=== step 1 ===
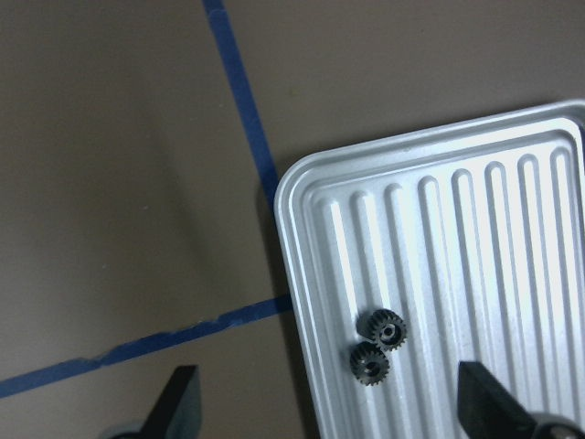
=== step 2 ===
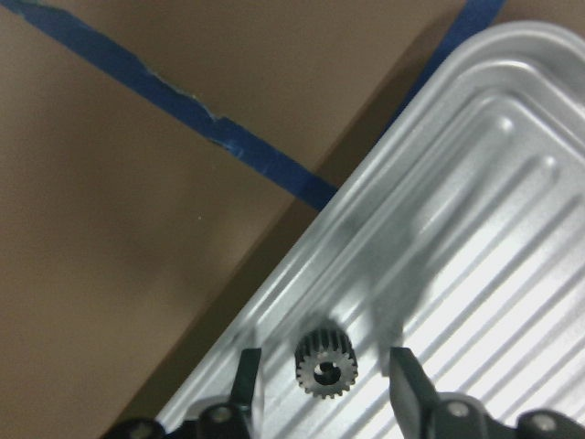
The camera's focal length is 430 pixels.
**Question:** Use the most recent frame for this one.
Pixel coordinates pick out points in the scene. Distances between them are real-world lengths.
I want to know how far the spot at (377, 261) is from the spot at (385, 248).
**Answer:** 0.2in

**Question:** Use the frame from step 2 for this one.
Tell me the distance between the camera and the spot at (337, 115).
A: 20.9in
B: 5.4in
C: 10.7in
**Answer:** B

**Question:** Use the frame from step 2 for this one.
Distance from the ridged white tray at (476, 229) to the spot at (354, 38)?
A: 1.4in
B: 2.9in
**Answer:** B

